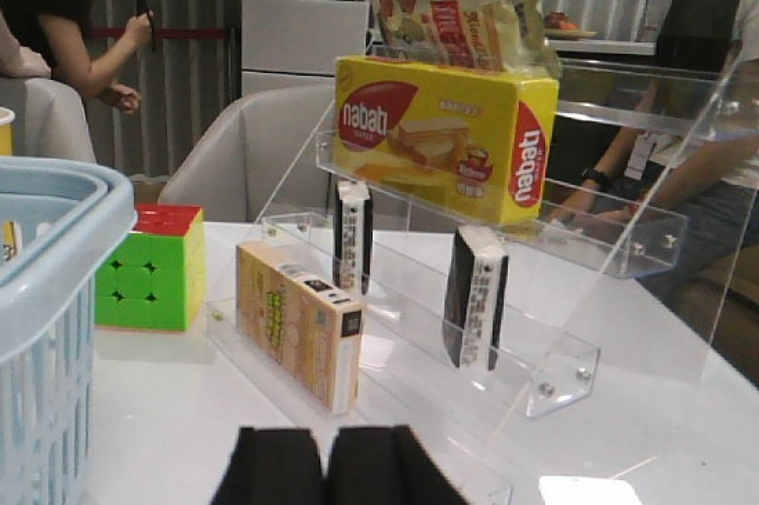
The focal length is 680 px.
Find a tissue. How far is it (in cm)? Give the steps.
Position in the image: (478, 295)
Endpoints: (467, 366), (482, 228)
Apparent span = sqrt((482 - 467)^2 + (366 - 228)^2) = 139 px
True span: about 8.2 cm
Depth = focal length * true span / apparent span = 680 * 8.2 / 139 = 40.1 cm
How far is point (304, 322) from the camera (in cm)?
49.3
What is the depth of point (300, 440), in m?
0.11
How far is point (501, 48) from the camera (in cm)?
48.7
